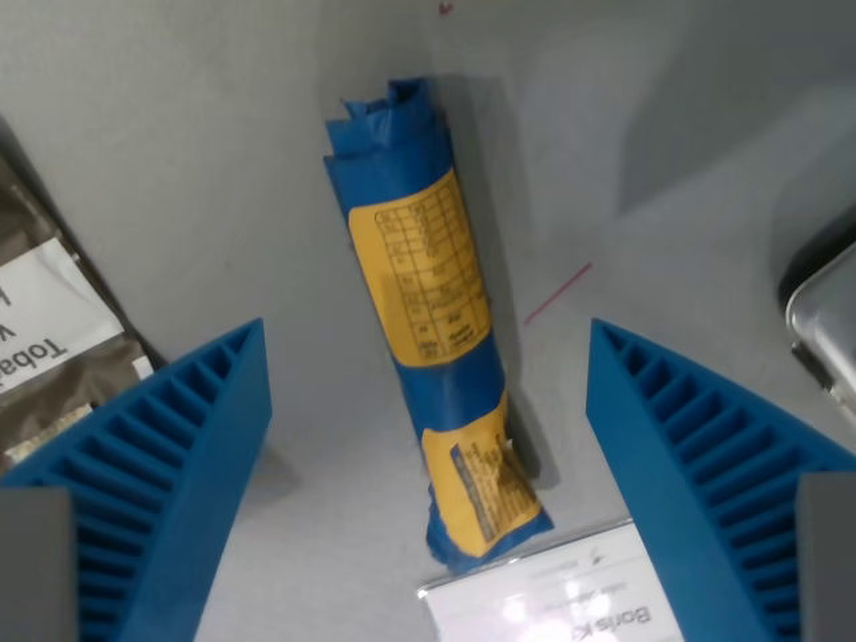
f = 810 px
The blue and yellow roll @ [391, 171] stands 0.033 m high.
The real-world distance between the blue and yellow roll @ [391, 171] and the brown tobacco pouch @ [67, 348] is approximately 0.130 m.
